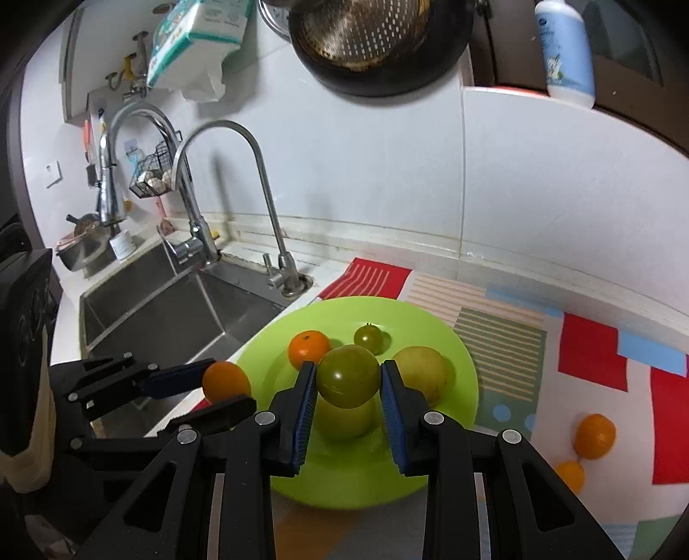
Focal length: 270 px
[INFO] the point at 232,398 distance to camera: 12.9 cm
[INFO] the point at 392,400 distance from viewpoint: 9.0 cm
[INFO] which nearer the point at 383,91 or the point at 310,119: the point at 383,91
